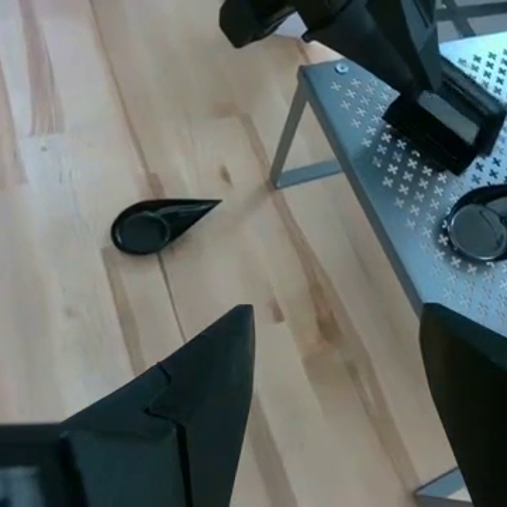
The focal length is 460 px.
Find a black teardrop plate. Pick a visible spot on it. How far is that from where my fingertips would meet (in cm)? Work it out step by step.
Where the fingertips would meet: at (349, 327), depth ≈ 10.9 cm
Black teardrop plate: at (152, 223), depth ≈ 40.2 cm
Ahead = object depth - fingertip depth = 40.2 - 10.9 = 29.3 cm
Right of the fingertips ≈ -14.3 cm
Down from the fingertips ≈ -4.2 cm
Straight-line distance = √(ahead² + right² + down²) = √(29.3² + (-14.3)² + (-4.2)²) = 32.9 cm
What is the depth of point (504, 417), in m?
0.072
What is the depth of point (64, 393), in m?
0.346
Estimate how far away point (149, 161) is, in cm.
44.0
